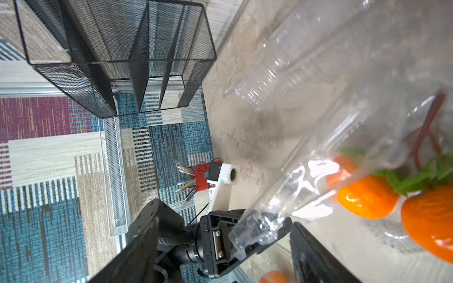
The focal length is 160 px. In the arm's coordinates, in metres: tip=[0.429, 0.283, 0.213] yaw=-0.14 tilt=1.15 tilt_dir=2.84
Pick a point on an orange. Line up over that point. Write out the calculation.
Orange: pixel (368, 197)
Going straight down, the gripper lands at: (360, 178)
Offset right in the image ≈ 0.010 m
Offset up in the image ≈ -0.014 m
Image right, in the arm's axes = (cos(yaw), sin(yaw)) = (cos(-0.14), sin(-0.14)) = (0.990, -0.140)
Image up, in the arm's axes = (-sin(yaw), cos(yaw)) = (0.140, 0.990)
Move = offset right × image right + offset up × image up = 0.010 × (0.990, -0.140) + (-0.014) × (0.140, 0.990) = (0.008, -0.015) m
Goal = tip + move = (0.429, 0.283) + (0.008, -0.015) = (0.437, 0.268) m
Length of the move = √(0.008² + (-0.015)²) = 0.017 m
Already lined up (within 0.02 m)? 0.017 < 0.02, so yes
